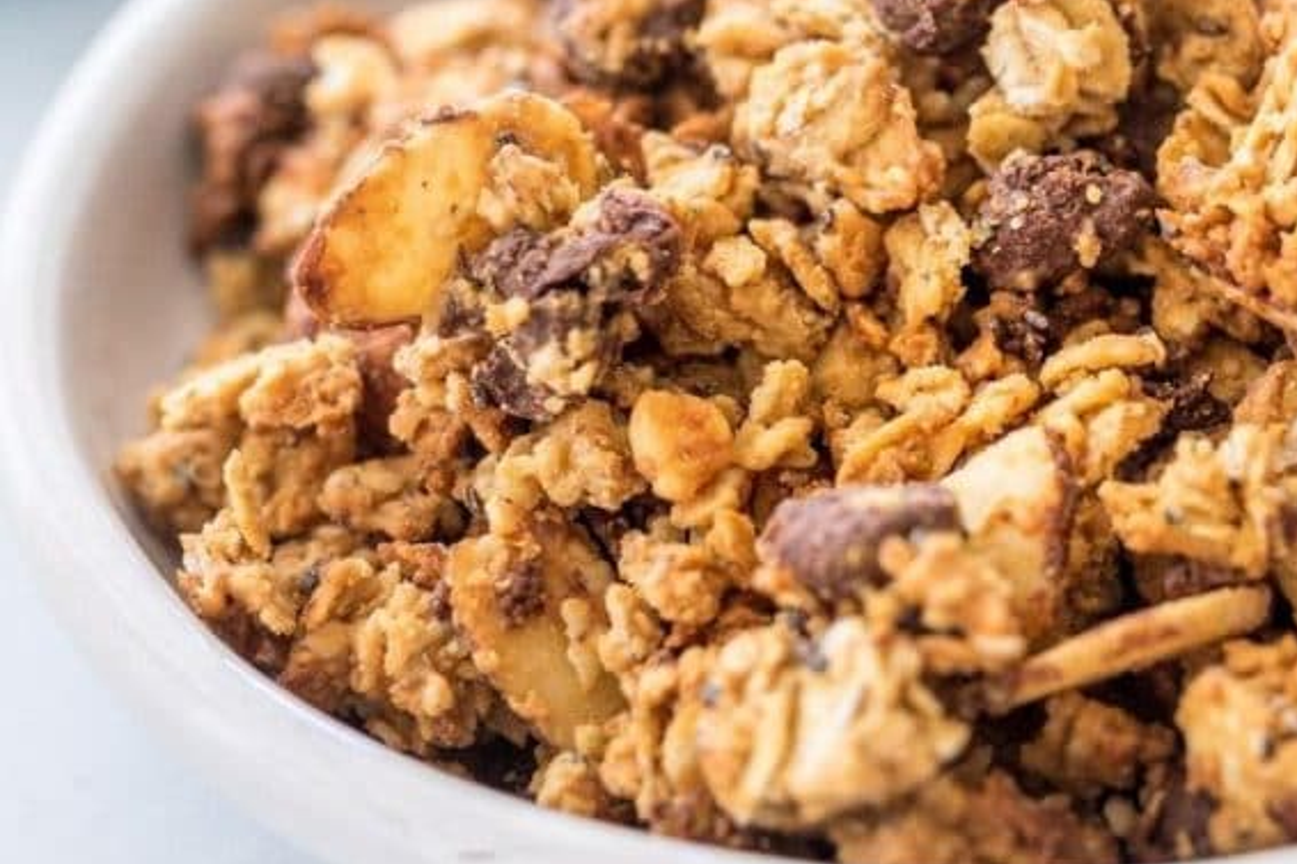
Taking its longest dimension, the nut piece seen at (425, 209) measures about 21 mm.
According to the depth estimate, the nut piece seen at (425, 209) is 254 mm from the camera.
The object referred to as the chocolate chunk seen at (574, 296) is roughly 17 mm long.
